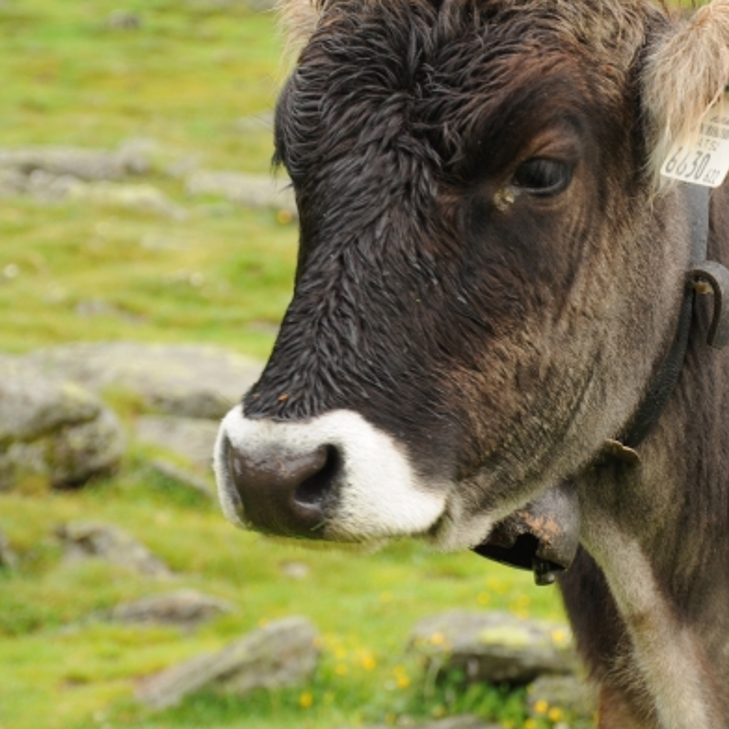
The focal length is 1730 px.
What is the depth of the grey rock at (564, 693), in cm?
809.4
